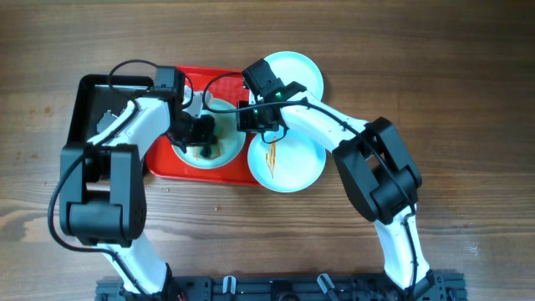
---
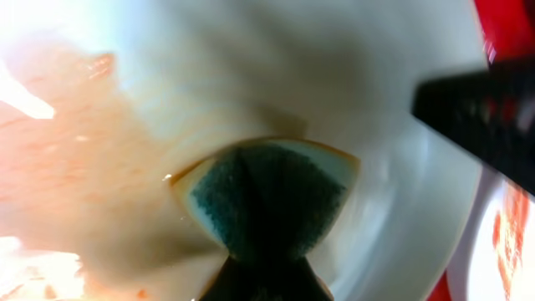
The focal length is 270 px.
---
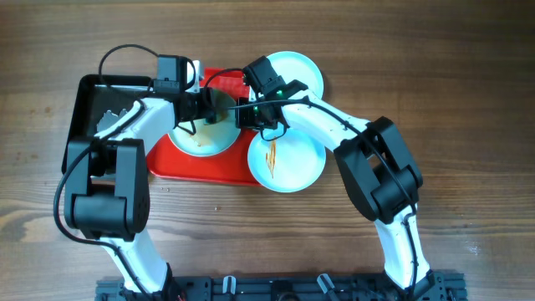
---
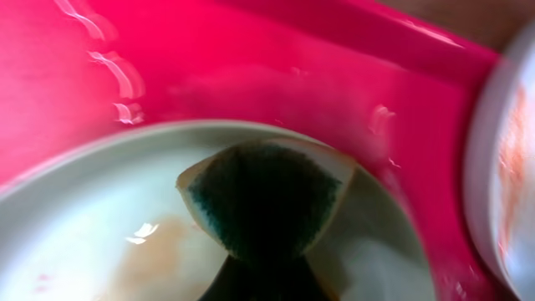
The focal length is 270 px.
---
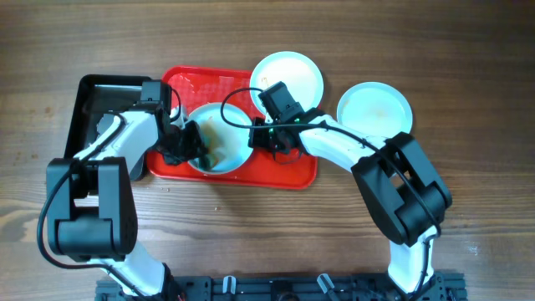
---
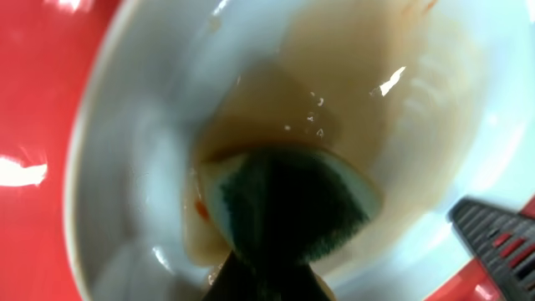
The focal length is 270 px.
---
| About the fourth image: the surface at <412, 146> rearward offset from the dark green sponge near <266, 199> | 6.4 cm. |
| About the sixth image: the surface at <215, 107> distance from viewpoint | 9.1 cm. |
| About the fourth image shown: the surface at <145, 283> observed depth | 10.1 cm. |
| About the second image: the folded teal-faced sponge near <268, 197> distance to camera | 7.4 cm. |
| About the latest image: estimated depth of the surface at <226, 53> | 8.3 cm. |
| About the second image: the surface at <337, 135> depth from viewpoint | 9.7 cm. |
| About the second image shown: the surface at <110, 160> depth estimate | 6.8 cm. |
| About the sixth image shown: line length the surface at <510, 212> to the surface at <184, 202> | 15.2 cm. |
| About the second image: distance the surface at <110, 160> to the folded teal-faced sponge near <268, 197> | 4.2 cm. |
